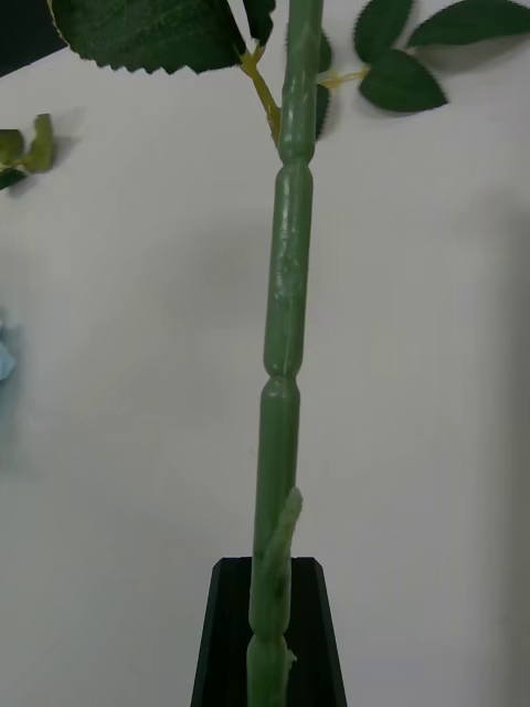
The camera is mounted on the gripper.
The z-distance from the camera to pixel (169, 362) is 335 millimetres.
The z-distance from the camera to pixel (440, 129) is 258 millimetres.
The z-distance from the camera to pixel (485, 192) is 244 millimetres.
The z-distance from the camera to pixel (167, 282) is 343 millimetres.
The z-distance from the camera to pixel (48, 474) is 387 millimetres.
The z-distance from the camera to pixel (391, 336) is 261 millimetres.
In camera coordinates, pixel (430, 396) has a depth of 249 millimetres.
